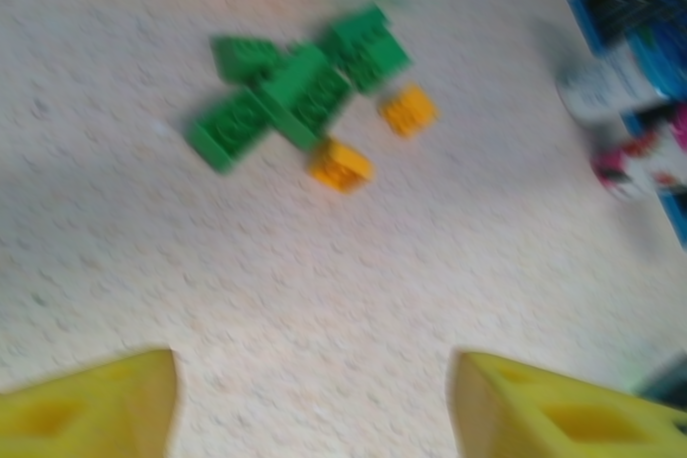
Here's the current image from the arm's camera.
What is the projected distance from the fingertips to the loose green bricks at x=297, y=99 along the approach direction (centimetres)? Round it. 25 centimeters.
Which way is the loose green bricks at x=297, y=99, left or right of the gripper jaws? Left.
